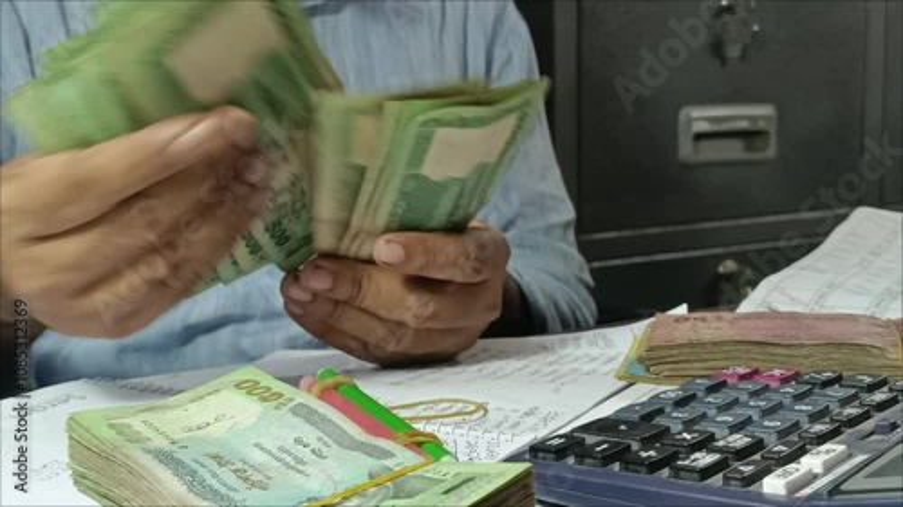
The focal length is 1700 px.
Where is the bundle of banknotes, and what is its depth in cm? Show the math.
Location: (266, 455)
Endpoints: (71, 437), (533, 484)
Apparent size = sqrt((533 - 71)**2 + (484 - 437)**2) = 464 px
Real size ~ 14.5 cm
Depth = focal length * real size / apparent size = 1700 * 14.5 / 464 = 53.1 cm
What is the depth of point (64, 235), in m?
0.657
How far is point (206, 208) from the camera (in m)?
0.658
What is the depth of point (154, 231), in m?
0.653
